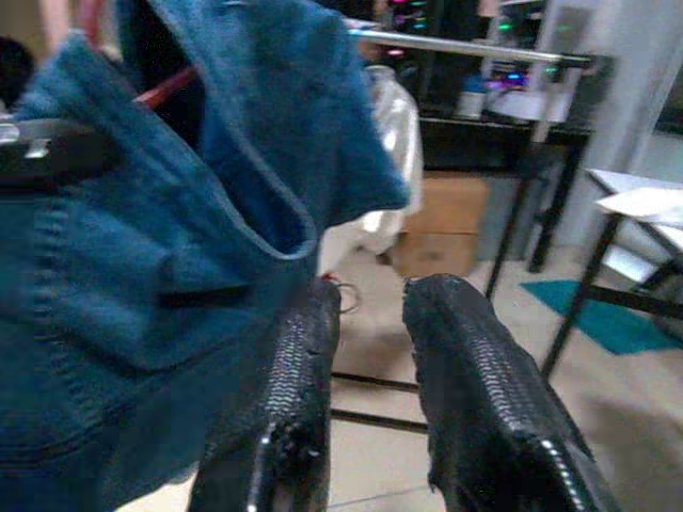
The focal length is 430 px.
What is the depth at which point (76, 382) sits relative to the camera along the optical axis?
0.246m

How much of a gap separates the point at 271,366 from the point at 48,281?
7.98 inches

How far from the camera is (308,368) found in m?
0.066

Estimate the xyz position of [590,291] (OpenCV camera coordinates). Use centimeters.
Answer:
(50.2, 8.4, 86.8)

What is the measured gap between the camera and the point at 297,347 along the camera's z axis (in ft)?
0.227

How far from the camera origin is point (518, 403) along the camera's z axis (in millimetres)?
59

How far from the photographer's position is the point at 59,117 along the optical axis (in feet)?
0.659

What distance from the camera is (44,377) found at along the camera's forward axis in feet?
0.778

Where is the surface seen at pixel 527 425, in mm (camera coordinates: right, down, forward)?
(25, 23, 57)

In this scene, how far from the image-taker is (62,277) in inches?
8.57

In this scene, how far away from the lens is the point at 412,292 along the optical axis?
0.277ft

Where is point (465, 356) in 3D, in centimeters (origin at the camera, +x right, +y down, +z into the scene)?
(2.0, 1.7, 7.1)

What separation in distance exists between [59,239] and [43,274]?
0.020 metres

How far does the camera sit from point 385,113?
915 mm
